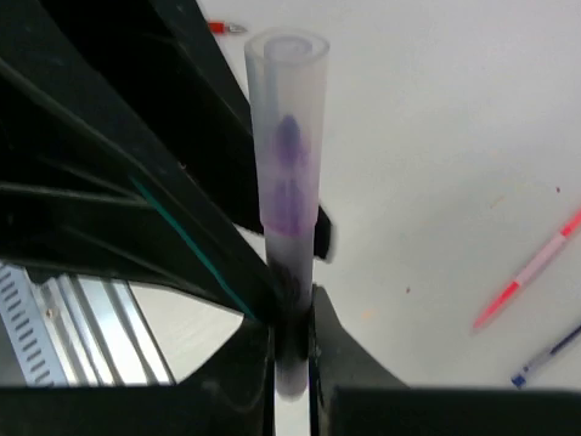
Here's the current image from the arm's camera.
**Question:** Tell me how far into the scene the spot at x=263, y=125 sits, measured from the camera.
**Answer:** 90 mm.

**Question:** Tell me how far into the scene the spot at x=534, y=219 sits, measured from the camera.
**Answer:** 357 mm.

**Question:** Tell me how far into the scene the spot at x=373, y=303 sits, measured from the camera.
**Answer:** 374 mm.

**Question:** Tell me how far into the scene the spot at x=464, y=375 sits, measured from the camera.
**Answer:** 344 mm.

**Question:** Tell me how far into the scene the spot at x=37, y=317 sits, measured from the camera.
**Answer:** 449 mm.

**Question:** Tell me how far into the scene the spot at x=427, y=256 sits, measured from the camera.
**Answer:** 371 mm.

